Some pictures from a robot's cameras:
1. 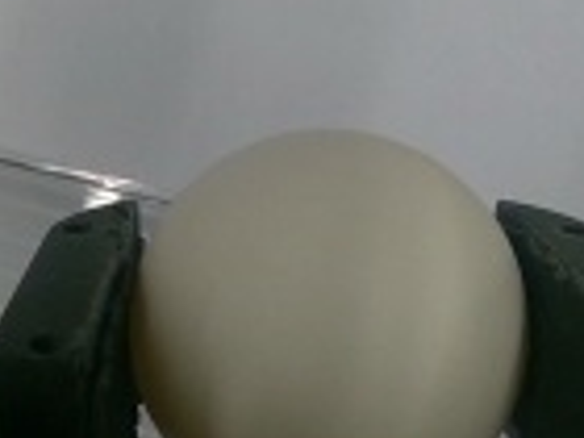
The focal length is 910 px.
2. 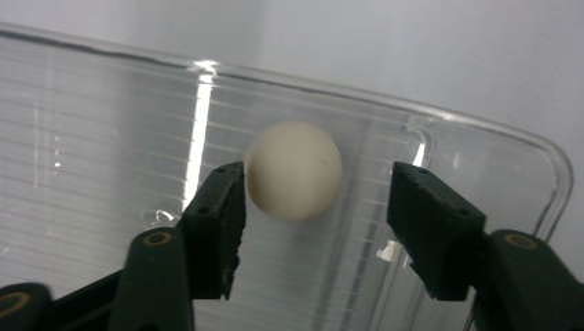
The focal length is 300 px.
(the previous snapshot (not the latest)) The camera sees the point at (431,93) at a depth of 25 cm.
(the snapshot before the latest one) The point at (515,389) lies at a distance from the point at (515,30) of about 17 cm.
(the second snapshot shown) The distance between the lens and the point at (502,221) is 15 cm.
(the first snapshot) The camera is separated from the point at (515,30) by 24 cm.
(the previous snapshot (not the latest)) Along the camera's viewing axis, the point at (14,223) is 26 cm out.
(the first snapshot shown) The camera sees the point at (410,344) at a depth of 8 cm.
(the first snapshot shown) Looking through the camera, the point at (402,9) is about 25 cm away.
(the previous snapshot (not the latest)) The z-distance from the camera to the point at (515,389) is 9 cm.
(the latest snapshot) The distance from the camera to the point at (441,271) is 7 cm.
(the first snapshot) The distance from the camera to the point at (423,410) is 8 cm.
